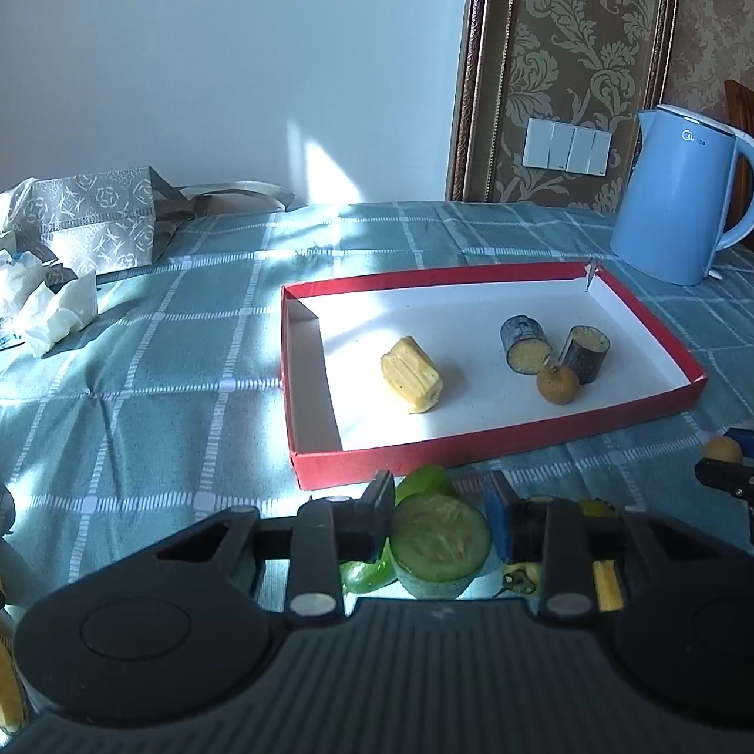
The brown fruit located at x=558, y=385 is roughly 31 mm across.
From the lens, the cut cucumber located at x=441, y=542 is about 122 mm away.
Looking through the camera, the tray is about 276 mm away.
